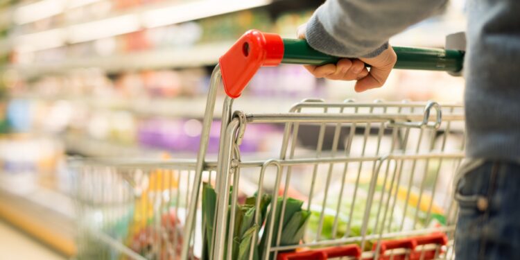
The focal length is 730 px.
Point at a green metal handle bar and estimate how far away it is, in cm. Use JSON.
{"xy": [402, 53], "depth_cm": 88.3}
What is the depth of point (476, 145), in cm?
67.9
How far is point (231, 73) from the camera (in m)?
0.799
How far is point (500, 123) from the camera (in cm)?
66.2
